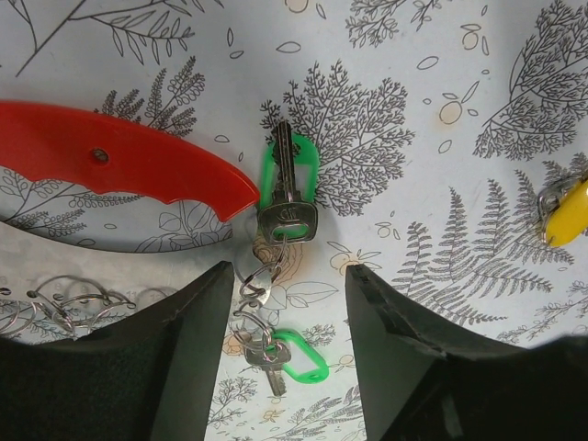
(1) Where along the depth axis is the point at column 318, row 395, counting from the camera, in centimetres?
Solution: 22.2cm
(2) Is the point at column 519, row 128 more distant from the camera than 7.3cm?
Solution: Yes
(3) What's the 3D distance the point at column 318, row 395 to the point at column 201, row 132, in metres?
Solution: 0.174m
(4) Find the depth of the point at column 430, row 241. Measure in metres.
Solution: 0.171m
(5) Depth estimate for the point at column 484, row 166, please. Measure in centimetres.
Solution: 15.5cm
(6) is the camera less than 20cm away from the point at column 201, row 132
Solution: Yes
